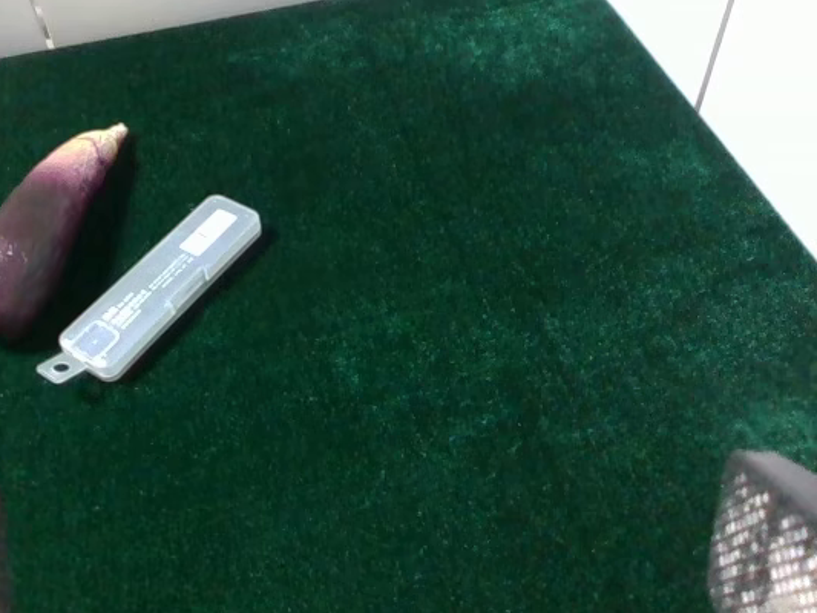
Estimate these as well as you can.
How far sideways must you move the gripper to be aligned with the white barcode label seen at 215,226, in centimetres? Approximately 6.2 centimetres left.
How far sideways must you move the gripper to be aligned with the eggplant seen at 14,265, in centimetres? Approximately 15.8 centimetres left.
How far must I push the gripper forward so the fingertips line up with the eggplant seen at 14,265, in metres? Approx. 0.336 metres.
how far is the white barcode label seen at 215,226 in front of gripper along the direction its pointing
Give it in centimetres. Approx. 38.3 centimetres.
